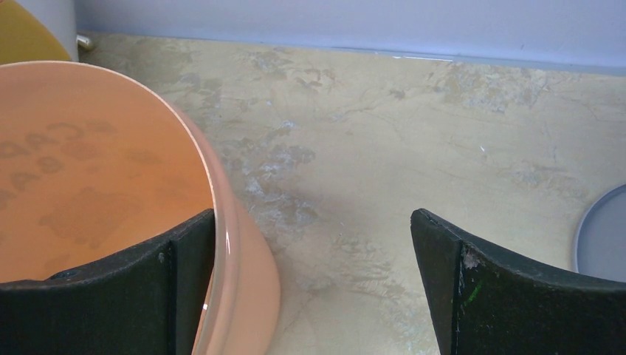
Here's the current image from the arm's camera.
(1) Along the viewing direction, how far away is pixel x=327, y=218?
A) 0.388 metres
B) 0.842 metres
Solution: A
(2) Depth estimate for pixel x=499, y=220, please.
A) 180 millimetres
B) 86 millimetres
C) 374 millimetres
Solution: C
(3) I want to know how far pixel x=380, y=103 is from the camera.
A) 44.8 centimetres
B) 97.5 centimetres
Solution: A
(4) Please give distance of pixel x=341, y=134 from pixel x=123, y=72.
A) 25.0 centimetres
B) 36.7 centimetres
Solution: B
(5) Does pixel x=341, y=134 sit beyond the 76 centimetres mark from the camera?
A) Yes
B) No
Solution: B
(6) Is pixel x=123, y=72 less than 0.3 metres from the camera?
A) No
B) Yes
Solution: A
